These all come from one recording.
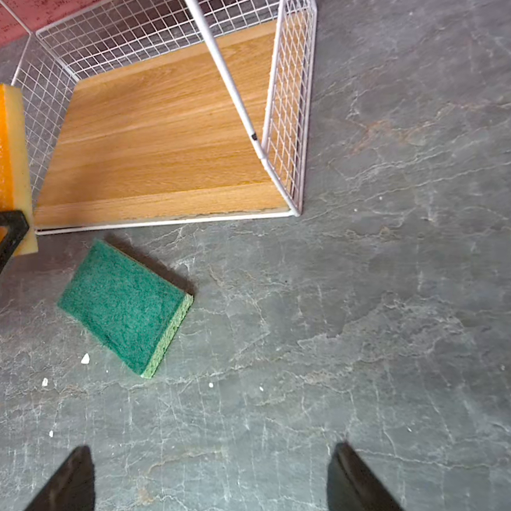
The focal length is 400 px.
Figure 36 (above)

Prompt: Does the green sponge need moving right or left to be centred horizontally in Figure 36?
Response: Right.

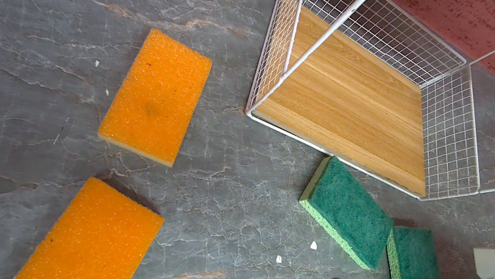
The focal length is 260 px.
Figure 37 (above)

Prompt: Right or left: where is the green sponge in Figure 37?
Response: Right.

